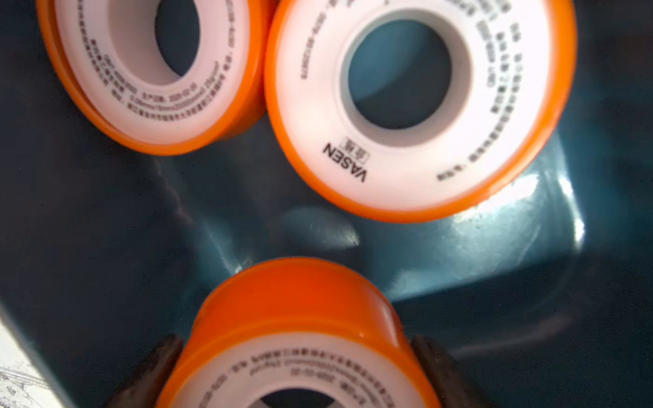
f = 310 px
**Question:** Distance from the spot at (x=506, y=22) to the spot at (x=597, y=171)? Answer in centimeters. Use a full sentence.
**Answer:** A straight line from the spot at (x=597, y=171) to the spot at (x=506, y=22) would be 5.3 centimetres long.

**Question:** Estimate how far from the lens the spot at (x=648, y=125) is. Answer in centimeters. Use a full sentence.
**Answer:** In camera coordinates, the spot at (x=648, y=125) has a depth of 7.8 centimetres.

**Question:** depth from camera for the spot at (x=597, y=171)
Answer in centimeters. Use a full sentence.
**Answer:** From where the picture was taken, the spot at (x=597, y=171) is about 9.5 centimetres away.

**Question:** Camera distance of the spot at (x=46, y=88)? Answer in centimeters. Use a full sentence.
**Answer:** Relative to the camera, the spot at (x=46, y=88) sits at a depth of 9.3 centimetres.

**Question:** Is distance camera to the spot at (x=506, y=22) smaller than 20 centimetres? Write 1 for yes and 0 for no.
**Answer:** 1

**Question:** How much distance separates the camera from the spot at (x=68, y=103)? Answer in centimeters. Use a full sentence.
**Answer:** Along the camera's viewing axis, the spot at (x=68, y=103) is 9.8 centimetres out.

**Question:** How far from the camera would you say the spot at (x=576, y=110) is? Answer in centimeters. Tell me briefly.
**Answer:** The spot at (x=576, y=110) sits 9.2 centimetres from the camera.

